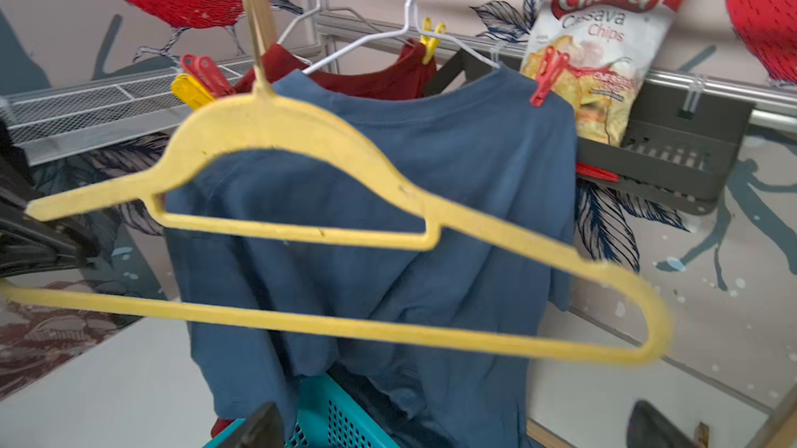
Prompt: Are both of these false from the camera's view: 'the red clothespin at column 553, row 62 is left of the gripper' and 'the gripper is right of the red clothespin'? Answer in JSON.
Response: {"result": "yes"}

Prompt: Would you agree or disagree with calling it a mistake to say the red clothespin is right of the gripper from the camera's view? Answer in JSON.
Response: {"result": "disagree"}

